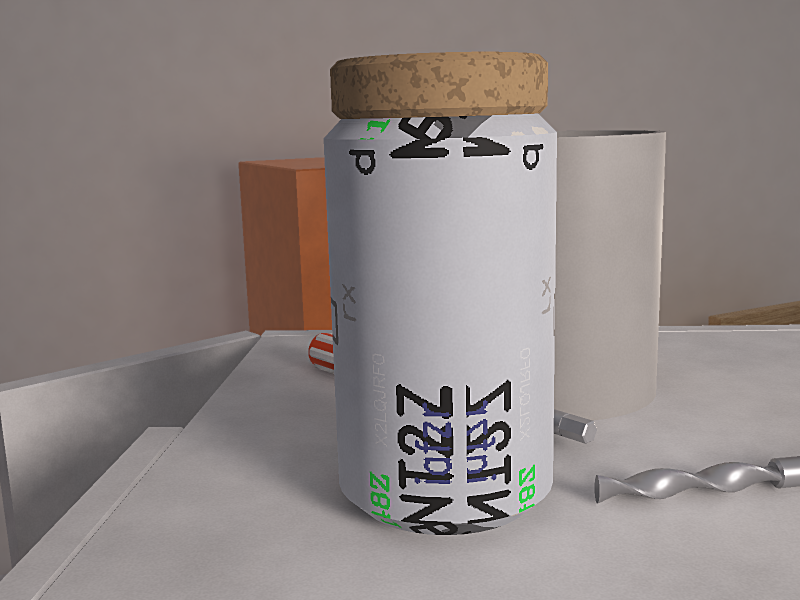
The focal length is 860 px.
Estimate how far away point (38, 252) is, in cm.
283.4
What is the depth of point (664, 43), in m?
3.20
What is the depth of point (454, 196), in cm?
20.8
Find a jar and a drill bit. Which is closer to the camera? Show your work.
Jar: pixel (442, 286), depth: about 21.2 cm
Drill bit: pixel (706, 478), depth: about 24.9 cm
Comparison: 21.2 < 24.9
Answer: jar
